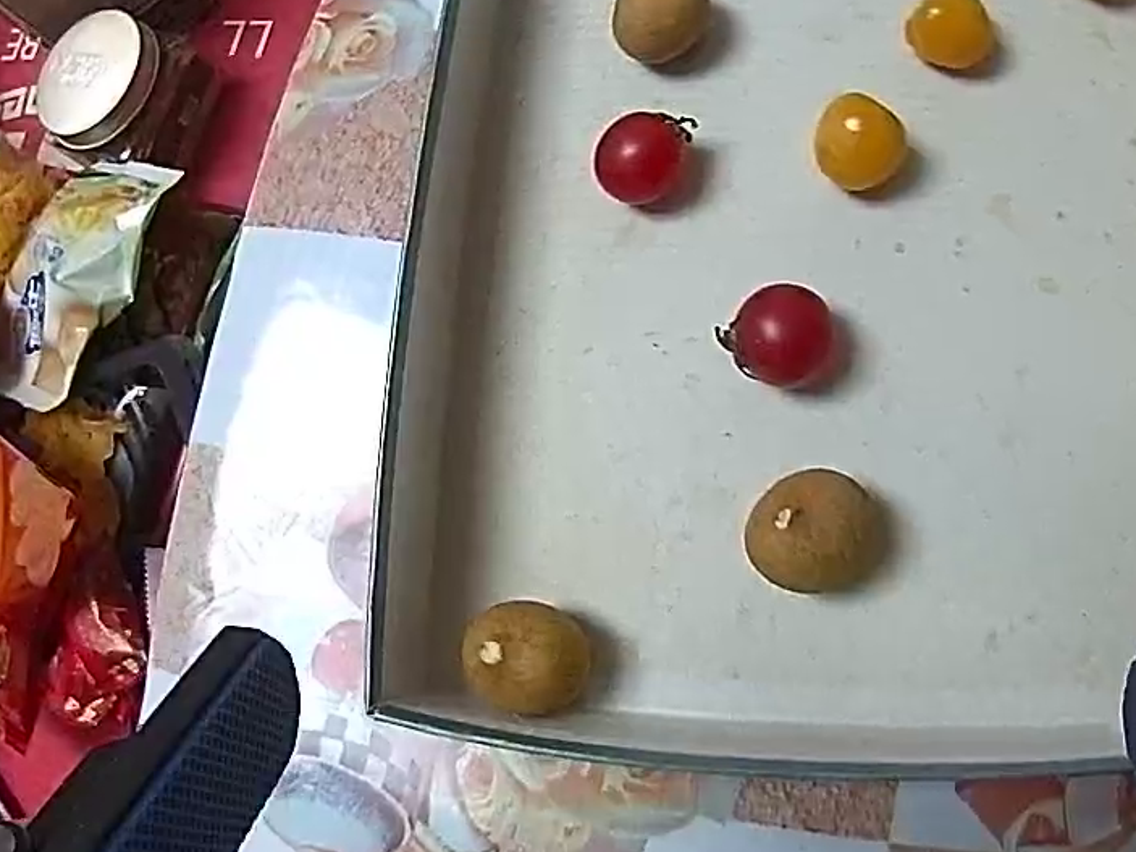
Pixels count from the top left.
Quick one: is the small fruit at <818, 526> under 1.4 cm wide? True or false?
False.

Find the distance between the white tray at <1086, 489> and the small fruit at <818, 526>.
7.1 cm.

To grasp the dark red tomato at <781, 328>, what opening width is needed?
2.3 cm.

Estimate the distance from the camera to the kiwi-like fruit at <664, 7>.
23.5 cm.

What distance is the small fruit at <818, 526> from the camera at?
20.2 cm.

